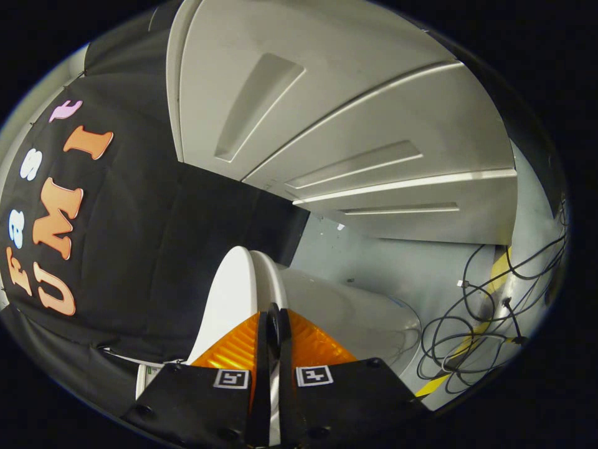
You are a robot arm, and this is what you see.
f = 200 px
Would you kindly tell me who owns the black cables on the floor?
Sorry, the photo can't show that.
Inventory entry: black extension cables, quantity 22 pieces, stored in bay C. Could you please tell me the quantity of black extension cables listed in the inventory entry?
22 pieces.
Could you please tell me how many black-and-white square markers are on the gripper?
There are two black-and-white square markers on the gripper.
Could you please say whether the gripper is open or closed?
It appears closed.
Estimate how far the grey floor at (x=384, y=262) lies from the spot at pixel (x=160, y=329) in the physical scene. I need it in metres. Use a full sentence.
The grey floor at (x=384, y=262) lies at a distance from the spot at pixel (x=160, y=329) of about 1.385 m.
